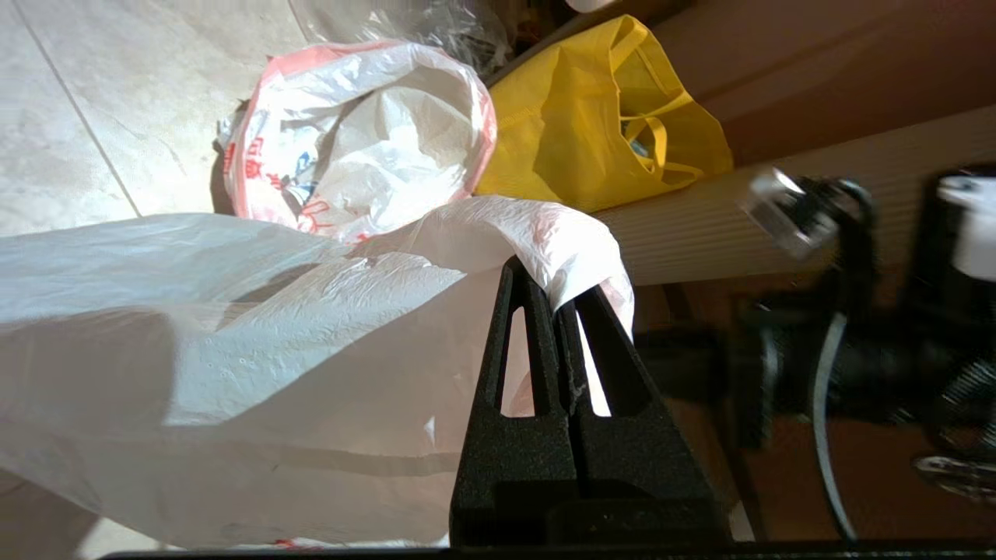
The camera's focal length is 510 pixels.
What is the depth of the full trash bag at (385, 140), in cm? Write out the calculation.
Real size ≈ 31.8 cm
Opposite edges: (224, 151), (496, 134)
Size in the image = √((496 - 224)² + (151 - 134)²) = 273 px
Depth = focal length · real size / size in the image = 510 · 31.8 / 273 = 59.4 cm
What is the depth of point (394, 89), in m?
0.554
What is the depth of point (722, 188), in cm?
63.7
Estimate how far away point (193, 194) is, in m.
0.672
